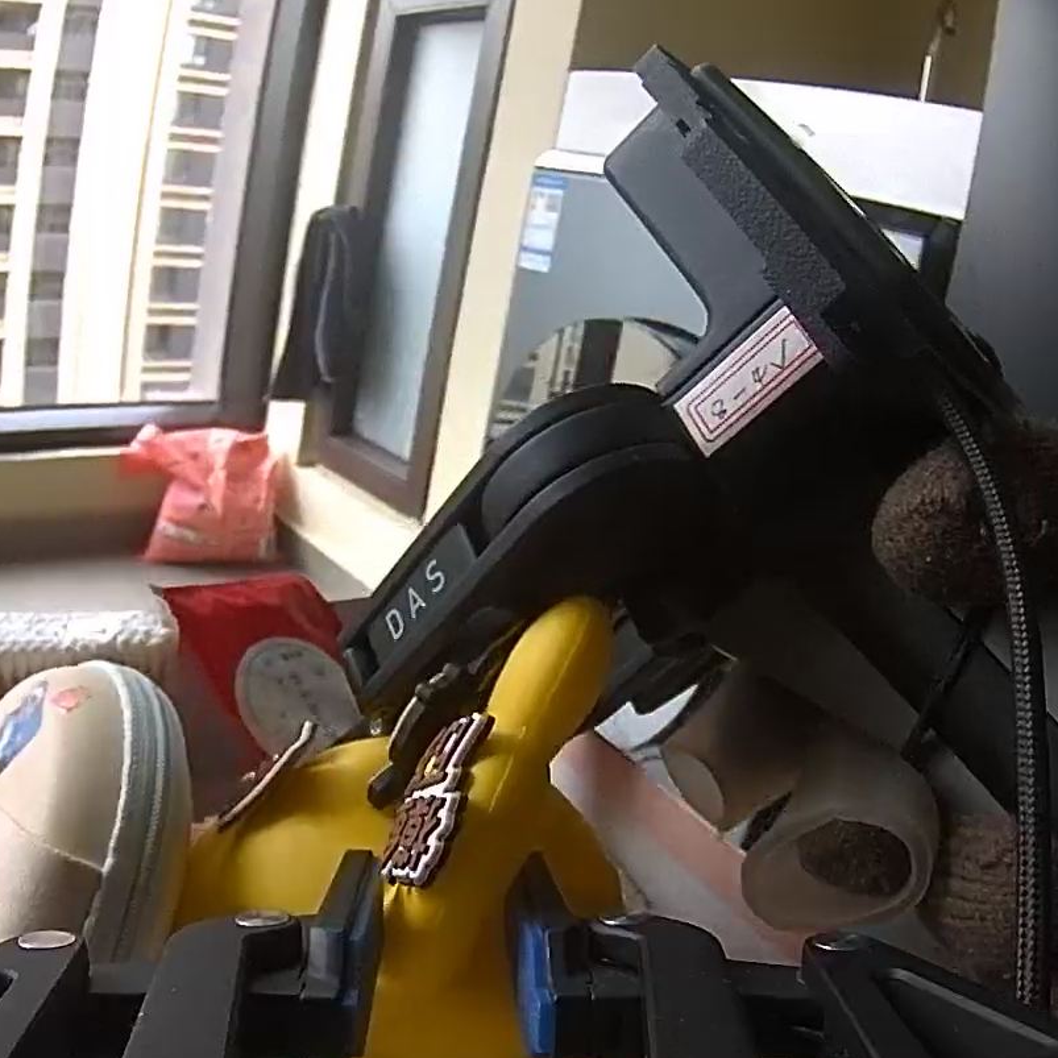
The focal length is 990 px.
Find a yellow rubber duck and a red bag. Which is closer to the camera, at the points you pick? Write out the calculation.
Yellow rubber duck: at (484, 804), depth ≈ 13.0 cm
Red bag: at (212, 513), depth ≈ 185.1 cm
Depths: 13.0 < 185.1
Answer: yellow rubber duck
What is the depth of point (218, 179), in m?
1.832
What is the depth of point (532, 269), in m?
1.239
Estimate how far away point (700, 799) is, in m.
0.206
